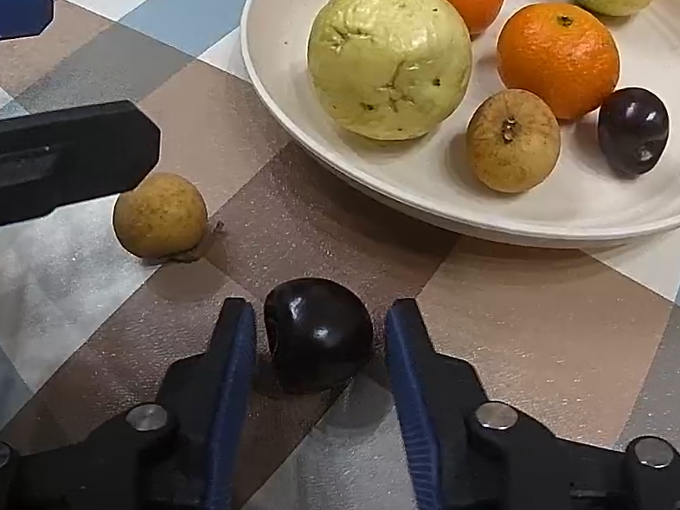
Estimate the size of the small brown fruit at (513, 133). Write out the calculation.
Physical size ≈ 3.1 cm
Endpoints: (513, 89), (513, 193)
Apparent size = 193 − 89 = 104 px
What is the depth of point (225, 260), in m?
0.163
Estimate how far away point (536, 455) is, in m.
0.067
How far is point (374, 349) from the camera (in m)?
0.139
